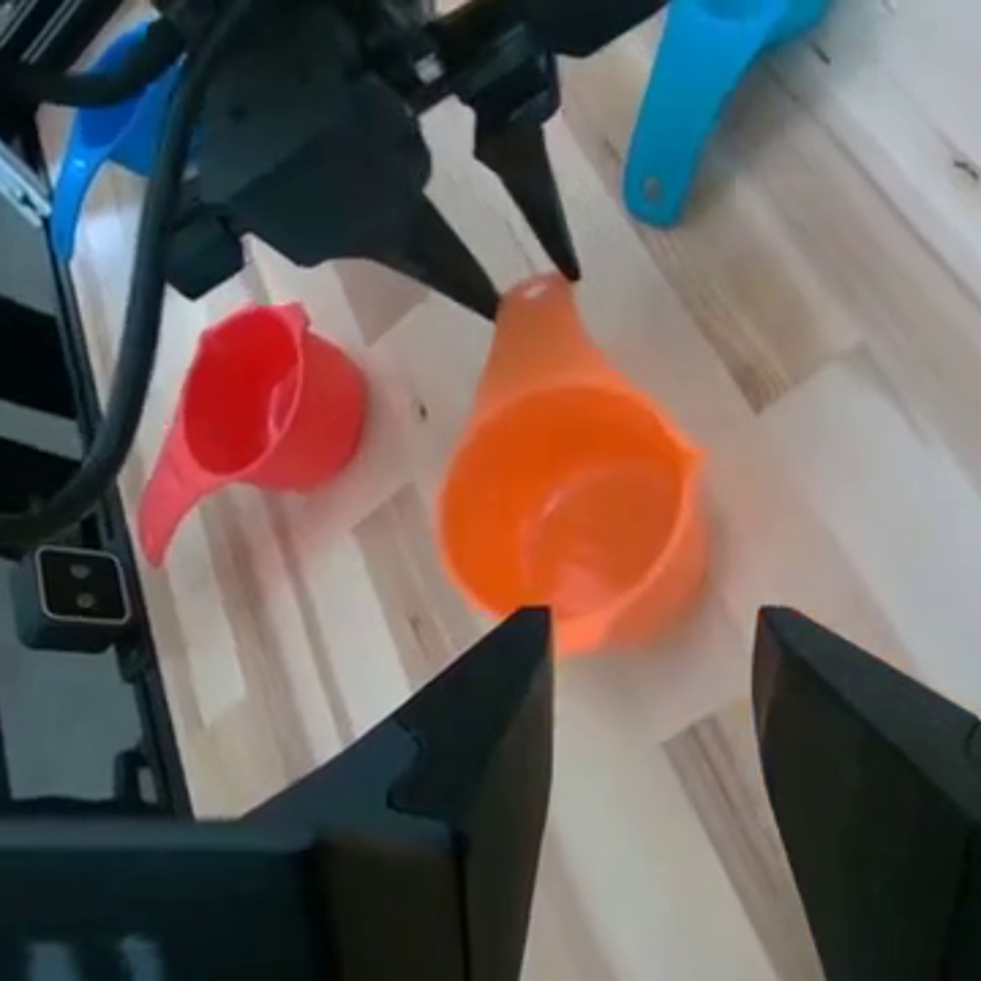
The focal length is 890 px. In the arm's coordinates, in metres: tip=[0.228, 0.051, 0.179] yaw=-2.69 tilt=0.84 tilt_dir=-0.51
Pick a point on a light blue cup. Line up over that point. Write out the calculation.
Light blue cup: pixel (698, 96)
Where the gripper would land: (953, 718)
Offset right in the image ≈ -0.055 m
Offset up in the image ≈ 0.223 m
Image right, in the arm's axes = (cos(yaw), sin(yaw)) = (cos(-2.69), sin(-2.69)) = (-0.900, -0.436)
Image up, in the arm's axes = (-sin(yaw), cos(yaw)) = (0.436, -0.900)
Move = offset right * image right + offset up * image up = -0.055 * (-0.900, -0.436) + 0.223 * (0.436, -0.900) = (0.147, -0.177) m
Target = tip + move = (0.228, 0.051) + (0.147, -0.177) = (0.375, -0.126) m
Length of the move = sqrt(0.147^2 + (-0.177)^2) = 0.230 m
Lined up already (within 0.02 m)? 0.230 >= 0.02, so no
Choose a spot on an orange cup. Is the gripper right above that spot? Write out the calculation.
Orange cup: pixel (568, 516)
Where the gripper would land: (953, 718)
Offset right in the image ≈ -0.126 m
Offset up in the image ≈ 0.079 m
Image right, in the arm's axes = (cos(yaw), sin(yaw)) = (cos(-2.69), sin(-2.69)) = (-0.900, -0.436)
Image up, in the arm's axes = (-sin(yaw), cos(yaw)) = (0.436, -0.900)
Move = offset right * image right + offset up * image up = -0.126 * (-0.900, -0.436) + 0.079 * (0.436, -0.900) = (0.148, -0.016) m
Target = tip + move = (0.228, 0.051) + (0.148, -0.016) = (0.376, 0.035) m
Length of the move = sqrt(0.148^2 + (-0.016)^2) = 0.149 m
Lined up (within 0.02 m)? 0.149 >= 0.02, so no
